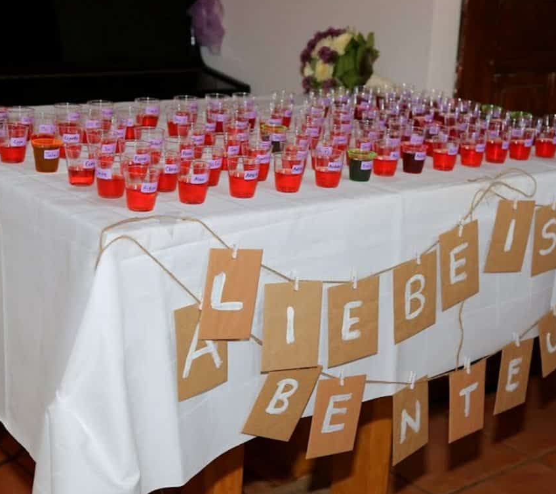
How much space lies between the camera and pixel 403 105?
8.44 feet

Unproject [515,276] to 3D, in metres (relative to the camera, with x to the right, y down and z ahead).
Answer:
(0.54, 0.07, 2.07)

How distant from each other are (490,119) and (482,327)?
59 centimetres

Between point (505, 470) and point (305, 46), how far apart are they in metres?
1.90

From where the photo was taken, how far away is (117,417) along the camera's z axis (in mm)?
1413

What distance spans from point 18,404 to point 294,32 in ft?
8.65

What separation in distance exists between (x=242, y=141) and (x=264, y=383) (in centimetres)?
52

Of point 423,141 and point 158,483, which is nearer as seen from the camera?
point 158,483

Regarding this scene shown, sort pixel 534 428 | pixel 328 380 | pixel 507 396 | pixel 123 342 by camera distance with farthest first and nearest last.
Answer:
pixel 534 428
pixel 507 396
pixel 328 380
pixel 123 342

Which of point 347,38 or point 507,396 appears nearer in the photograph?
point 507,396

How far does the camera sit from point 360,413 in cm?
216

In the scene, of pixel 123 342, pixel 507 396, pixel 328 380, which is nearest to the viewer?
pixel 123 342

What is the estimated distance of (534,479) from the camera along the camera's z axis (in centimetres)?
258

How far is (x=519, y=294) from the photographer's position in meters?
2.10

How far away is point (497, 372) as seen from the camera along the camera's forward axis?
3.25m

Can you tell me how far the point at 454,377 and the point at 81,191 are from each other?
874mm

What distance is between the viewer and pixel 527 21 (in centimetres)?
362

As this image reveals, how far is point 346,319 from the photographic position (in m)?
1.70

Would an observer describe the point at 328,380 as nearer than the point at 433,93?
Yes

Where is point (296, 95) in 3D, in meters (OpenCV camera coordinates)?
(0.07, -0.59, 3.56)

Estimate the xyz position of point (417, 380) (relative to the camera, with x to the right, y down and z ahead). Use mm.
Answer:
(296, 283, 1917)

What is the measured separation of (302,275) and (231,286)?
0.18m

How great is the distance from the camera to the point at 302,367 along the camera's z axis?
1657 mm
